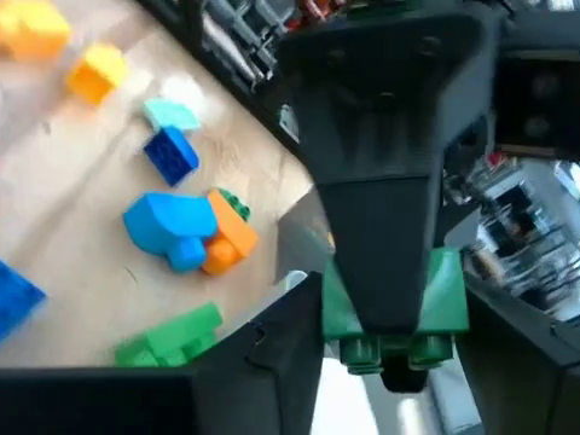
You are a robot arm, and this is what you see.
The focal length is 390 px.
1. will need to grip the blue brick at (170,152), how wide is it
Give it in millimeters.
approx. 38 mm
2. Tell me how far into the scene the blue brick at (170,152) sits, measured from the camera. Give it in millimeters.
approx. 354 mm
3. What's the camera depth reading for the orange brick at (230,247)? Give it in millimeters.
approx. 338 mm
